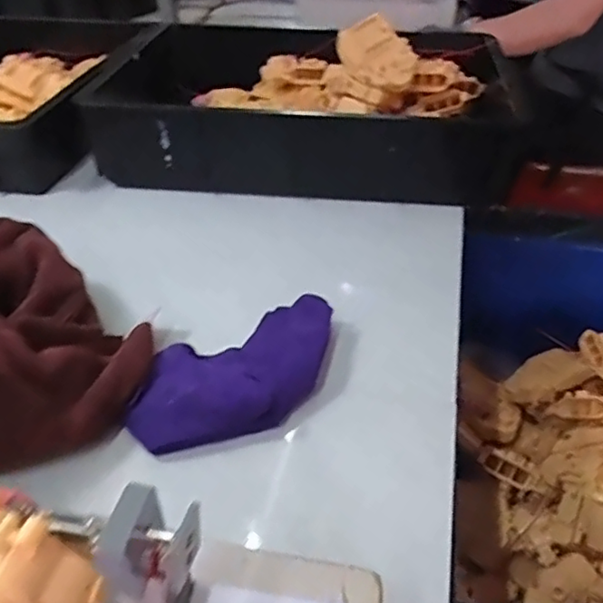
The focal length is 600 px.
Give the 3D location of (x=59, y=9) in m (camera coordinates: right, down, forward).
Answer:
(-0.499, -0.601, 1.252)

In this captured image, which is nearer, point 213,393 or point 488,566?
point 213,393

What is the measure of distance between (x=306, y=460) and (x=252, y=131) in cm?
39.9

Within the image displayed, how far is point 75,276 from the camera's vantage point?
0.491 metres

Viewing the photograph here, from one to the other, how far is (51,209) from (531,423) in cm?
64.0

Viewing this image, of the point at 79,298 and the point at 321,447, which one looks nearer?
the point at 321,447

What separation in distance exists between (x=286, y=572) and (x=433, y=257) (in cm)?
39.0

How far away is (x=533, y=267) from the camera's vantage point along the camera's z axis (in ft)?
2.549

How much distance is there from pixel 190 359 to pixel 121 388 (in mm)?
57

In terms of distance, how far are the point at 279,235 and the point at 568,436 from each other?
1.227 feet

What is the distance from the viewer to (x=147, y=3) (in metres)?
1.318

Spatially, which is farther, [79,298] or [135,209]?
[135,209]

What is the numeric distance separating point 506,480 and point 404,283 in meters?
0.255

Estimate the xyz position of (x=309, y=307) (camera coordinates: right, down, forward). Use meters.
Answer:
(0.007, 0.005, 0.493)

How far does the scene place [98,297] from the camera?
1.810 feet

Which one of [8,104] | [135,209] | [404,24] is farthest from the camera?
[404,24]

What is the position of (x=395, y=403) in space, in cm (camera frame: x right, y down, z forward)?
(7.2, 7.8, 45.3)

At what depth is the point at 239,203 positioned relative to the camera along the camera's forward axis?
0.695 meters

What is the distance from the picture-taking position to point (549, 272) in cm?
77.9

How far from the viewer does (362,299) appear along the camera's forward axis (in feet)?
1.782

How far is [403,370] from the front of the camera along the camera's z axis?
48.1 cm

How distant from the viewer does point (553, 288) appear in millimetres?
781

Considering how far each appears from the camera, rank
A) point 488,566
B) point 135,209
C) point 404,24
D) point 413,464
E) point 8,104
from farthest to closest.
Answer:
1. point 404,24
2. point 8,104
3. point 135,209
4. point 488,566
5. point 413,464
